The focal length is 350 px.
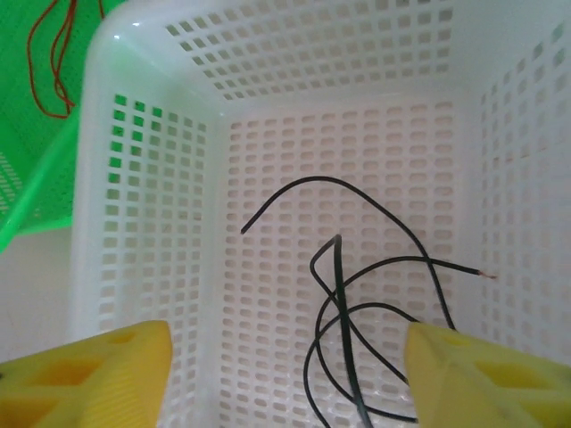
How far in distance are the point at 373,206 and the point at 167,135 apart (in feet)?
0.508

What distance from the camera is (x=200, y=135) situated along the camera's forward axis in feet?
0.900

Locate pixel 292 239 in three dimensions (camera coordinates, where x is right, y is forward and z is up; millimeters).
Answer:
(6, 264, -19)

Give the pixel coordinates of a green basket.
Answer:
[36,160]

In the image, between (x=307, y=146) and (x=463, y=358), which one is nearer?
(x=463, y=358)

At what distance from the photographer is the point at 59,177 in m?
0.253

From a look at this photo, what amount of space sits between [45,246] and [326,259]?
12.45 inches

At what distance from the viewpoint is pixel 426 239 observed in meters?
0.229

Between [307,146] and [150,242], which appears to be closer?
[150,242]

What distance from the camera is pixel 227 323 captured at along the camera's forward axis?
11.07 inches

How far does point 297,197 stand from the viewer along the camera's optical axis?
0.870 ft

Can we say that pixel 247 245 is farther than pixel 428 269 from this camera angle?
Yes

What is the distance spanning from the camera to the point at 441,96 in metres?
0.227

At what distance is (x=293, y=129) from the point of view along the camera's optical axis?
271 mm

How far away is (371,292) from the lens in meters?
0.240

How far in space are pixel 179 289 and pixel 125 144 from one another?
112mm

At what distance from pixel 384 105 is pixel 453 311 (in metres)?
0.145

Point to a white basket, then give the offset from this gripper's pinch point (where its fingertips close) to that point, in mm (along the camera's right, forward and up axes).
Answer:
(151,179), offset (-93, 149, 58)

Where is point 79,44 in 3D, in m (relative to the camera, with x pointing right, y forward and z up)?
(-0.218, 0.371, 0.182)
